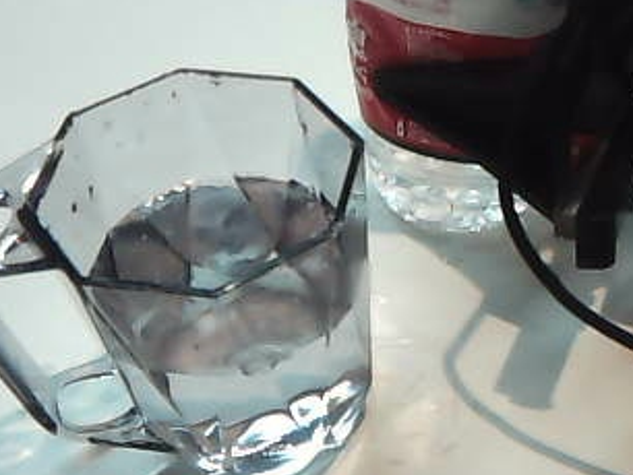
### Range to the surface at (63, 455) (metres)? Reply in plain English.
The camera is 0.309 meters from the surface at (63, 455).

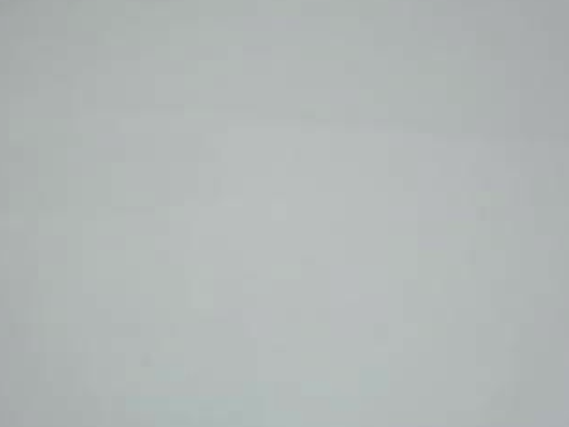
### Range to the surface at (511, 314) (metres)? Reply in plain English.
The camera is 0.263 meters from the surface at (511, 314).

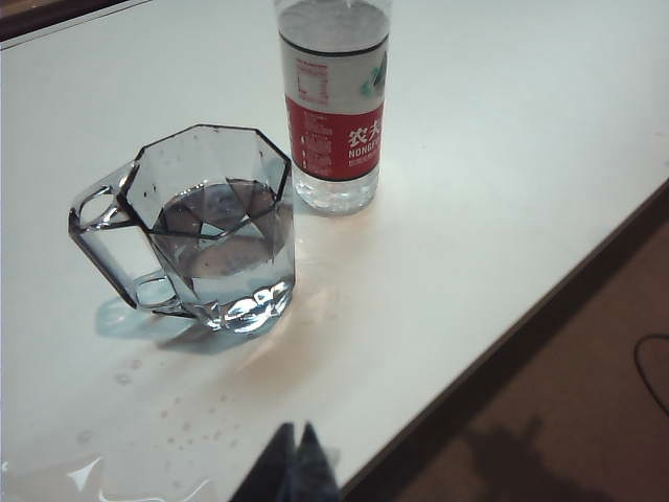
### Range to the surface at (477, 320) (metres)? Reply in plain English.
The camera is 0.298 meters from the surface at (477, 320).

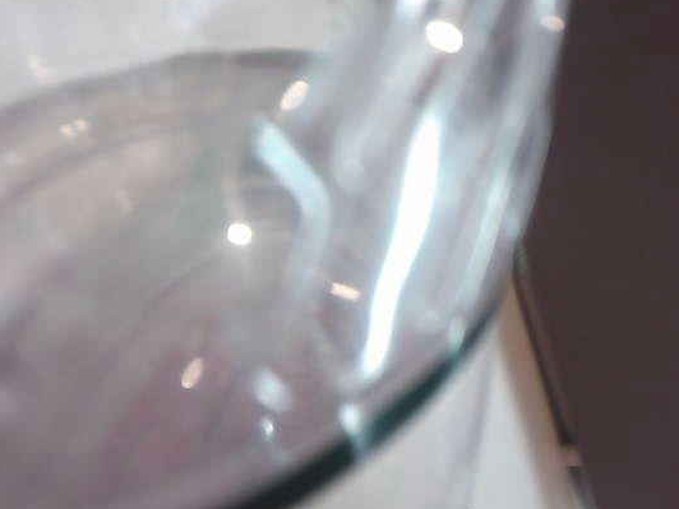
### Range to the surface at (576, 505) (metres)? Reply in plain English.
The camera is 0.671 meters from the surface at (576, 505).

